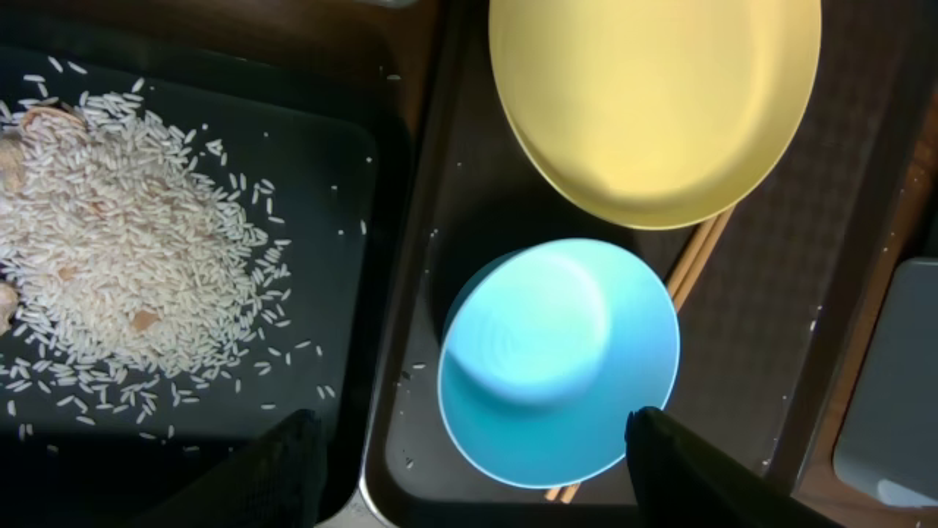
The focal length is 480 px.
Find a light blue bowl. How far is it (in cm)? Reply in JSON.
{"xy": [562, 346], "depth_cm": 26.1}
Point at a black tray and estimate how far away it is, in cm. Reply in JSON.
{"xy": [314, 140], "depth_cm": 21.1}
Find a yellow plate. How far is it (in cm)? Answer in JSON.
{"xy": [655, 87], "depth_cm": 25.0}
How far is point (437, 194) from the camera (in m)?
0.231
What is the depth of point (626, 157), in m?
0.253
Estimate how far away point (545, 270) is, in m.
0.247
